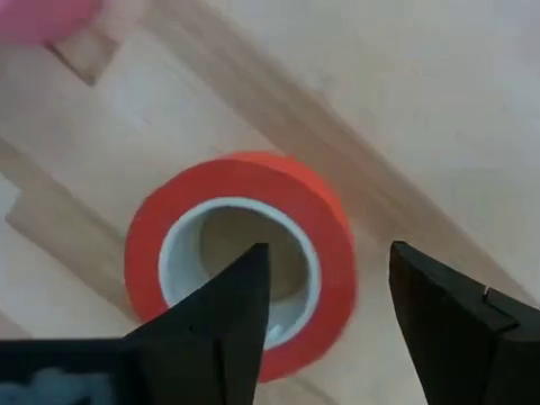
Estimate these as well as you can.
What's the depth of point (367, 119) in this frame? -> about 10.7 centimeters
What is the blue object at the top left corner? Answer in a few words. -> It's pink, not blue.
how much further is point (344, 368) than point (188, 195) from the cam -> about 2.5 centimeters
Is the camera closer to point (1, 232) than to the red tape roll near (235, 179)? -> no
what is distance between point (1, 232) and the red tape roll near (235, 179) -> about 9.6 centimeters
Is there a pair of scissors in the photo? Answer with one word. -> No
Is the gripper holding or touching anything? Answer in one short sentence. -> The gripper is open and doesn't appear to be holding anything, though one finger is over part of the ring-shaped roll.
